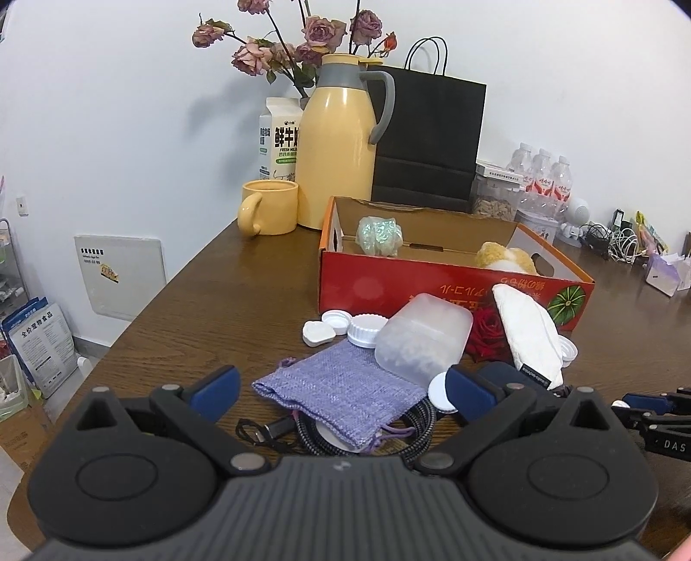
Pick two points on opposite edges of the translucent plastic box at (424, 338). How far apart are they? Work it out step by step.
True size: about 6.4 cm
Opposite edges: (388, 320), (461, 357)
Size in pixels = sqrt((461 - 388)^2 + (357 - 320)^2) = 82 px
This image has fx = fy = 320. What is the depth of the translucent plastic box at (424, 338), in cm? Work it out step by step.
Distance = focal length * true size / size in pixels = 320 * 6.4 / 82 = 25.0 cm
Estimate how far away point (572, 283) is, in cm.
30.0
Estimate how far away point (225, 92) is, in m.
0.663
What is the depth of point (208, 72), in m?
0.635
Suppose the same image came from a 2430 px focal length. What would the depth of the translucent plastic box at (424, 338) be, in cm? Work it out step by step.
Distance = focal length * true size / size in pixels = 2430 * 6.4 / 82 = 189.7 cm
